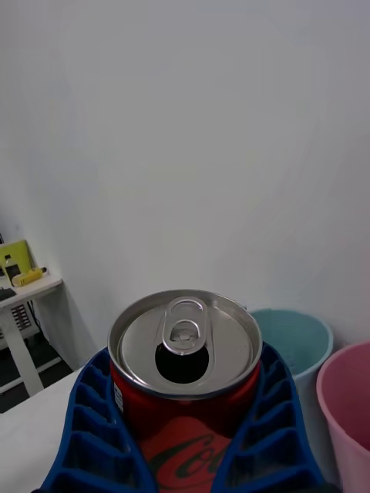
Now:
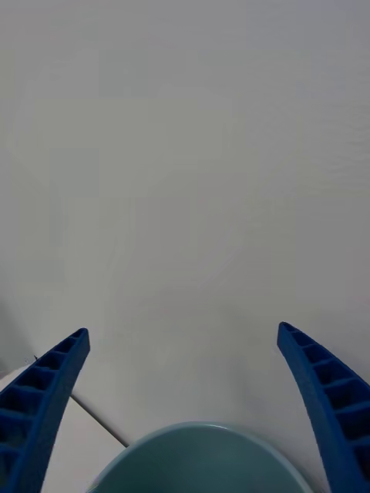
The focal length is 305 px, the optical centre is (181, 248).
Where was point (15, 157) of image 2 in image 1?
[143, 179]
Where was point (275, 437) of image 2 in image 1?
[307, 311]
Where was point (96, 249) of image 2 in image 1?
[197, 224]
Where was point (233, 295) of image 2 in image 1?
[276, 227]
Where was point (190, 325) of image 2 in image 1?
[255, 254]
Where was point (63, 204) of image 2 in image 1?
[176, 201]
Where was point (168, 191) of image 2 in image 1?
[240, 180]
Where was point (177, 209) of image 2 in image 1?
[245, 188]
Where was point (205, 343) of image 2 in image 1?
[264, 263]
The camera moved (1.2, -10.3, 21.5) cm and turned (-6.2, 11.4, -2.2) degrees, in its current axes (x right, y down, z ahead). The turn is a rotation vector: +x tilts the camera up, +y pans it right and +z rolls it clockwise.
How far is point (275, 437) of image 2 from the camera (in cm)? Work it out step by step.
Same point in image 1: (307, 311)
Lens distortion: small
Without the rotation = (307, 311) rotated by (6.2, -11.4, 2.2) degrees = (237, 278)
Parallax in y = 278 - 437 = -159 px
Pixels from centre = 278 - 248 = 30 px
Depth = (focal length * move down - pixels from centre * move ahead) / parallax = (305 * (-10.3) - 30 * 21.5) / (-159) = (-3141.5 - 645) / (-159) = -3786.5 / (-159) = 23.8 cm
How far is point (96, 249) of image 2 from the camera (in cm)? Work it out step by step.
Same point in image 1: (197, 224)
Lens distortion: small
Without the rotation = (197, 224) rotated by (6.2, -11.4, 2.2) degrees = (137, 189)
Parallax in y = 189 - 249 = -60 px
Pixels from centre = 189 - 248 = -59 px
Depth = (focal length * move down - pixels from centre * move ahead) / parallax = (305 * (-10.3) - (-59) * 21.5) / (-60) = (-3141.5 - (-1268.5)) / (-60) = -1873 / (-60) = 31.2 cm
